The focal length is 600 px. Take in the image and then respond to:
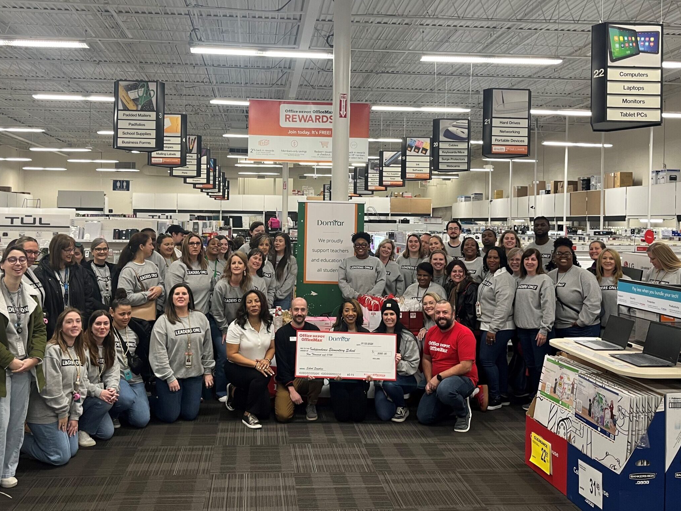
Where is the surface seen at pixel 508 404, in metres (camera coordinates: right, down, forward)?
(1.59, 1.41, 5.82)

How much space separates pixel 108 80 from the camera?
50.8ft

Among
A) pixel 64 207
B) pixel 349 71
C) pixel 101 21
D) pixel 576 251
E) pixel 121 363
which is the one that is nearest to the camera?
pixel 121 363

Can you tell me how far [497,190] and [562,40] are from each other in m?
12.1

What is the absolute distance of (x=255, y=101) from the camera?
11.1 metres

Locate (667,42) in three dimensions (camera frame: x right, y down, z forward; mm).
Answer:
(6725, -4400, 12817)

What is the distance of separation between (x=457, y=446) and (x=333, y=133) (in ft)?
14.1

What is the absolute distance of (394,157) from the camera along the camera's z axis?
652 inches

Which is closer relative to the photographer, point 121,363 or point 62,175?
point 121,363

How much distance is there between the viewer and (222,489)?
3.76 m

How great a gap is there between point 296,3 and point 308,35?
0.96 m

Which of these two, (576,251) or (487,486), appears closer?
(487,486)

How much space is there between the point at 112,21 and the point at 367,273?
855 cm

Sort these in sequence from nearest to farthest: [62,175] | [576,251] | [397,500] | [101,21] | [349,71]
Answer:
[397,500]
[349,71]
[576,251]
[101,21]
[62,175]

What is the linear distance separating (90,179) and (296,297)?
84.6 ft

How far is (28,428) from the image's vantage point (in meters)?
4.08

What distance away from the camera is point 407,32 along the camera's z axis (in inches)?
486

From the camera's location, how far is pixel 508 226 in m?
19.4

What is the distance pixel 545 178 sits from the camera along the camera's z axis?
22.8m

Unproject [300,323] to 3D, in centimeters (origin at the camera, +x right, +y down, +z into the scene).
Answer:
(-34, 59, 515)

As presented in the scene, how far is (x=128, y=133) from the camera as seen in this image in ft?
32.4

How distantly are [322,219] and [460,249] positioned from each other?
257cm

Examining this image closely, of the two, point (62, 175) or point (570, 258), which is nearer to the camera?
point (570, 258)
